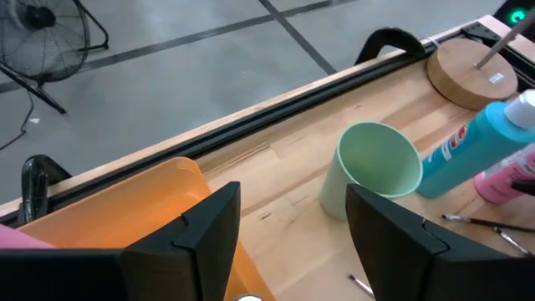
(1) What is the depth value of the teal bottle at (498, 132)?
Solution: ~24.8 cm
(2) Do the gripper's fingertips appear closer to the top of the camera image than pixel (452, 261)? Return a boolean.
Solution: true
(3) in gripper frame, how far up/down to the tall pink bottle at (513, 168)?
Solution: 7.8 cm down
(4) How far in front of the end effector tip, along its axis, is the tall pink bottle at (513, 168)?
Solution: ~21.5 cm
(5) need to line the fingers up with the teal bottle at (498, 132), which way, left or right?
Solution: right
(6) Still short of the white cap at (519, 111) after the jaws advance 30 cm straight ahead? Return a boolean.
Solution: false
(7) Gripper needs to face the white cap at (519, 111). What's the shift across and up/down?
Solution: 21.1 cm right; 0.9 cm up
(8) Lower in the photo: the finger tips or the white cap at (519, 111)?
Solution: the finger tips
